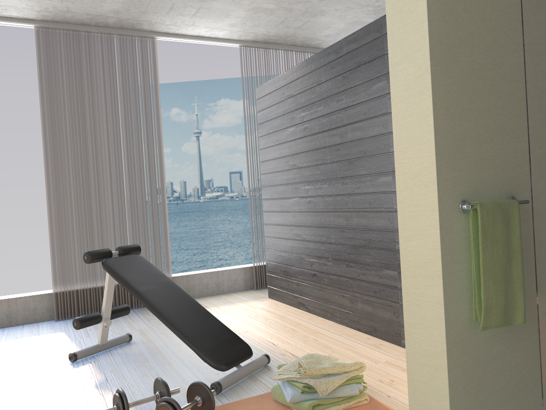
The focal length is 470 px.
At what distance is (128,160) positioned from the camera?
4.71 meters

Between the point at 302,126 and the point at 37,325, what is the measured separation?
117 inches

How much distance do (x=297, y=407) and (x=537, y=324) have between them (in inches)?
43.0

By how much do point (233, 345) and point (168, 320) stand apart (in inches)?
16.2

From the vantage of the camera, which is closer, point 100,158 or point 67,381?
point 67,381

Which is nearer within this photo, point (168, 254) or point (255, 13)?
point (255, 13)

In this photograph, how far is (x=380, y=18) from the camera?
306cm

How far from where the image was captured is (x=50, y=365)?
10.3 feet

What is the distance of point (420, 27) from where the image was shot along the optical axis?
1575 mm

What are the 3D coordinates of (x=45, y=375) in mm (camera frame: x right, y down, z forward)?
(-1430, 1068, 2973)

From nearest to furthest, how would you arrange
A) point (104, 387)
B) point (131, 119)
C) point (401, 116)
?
point (401, 116) < point (104, 387) < point (131, 119)

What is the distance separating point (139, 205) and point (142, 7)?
1.85 meters

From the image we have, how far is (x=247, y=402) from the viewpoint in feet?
7.82

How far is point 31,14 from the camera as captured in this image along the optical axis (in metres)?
4.18

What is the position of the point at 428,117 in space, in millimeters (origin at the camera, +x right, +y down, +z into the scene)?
(517, -289, 1569)

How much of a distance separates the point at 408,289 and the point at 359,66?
2033 mm

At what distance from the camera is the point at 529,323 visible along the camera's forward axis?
1.75 metres

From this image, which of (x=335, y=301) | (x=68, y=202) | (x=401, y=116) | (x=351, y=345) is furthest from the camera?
(x=68, y=202)

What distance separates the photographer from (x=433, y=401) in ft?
5.36

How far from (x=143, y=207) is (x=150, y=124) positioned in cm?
85

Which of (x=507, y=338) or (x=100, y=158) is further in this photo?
(x=100, y=158)

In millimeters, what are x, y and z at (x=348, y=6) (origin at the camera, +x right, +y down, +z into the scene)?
(714, -1860, 4441)

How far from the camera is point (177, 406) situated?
203 cm
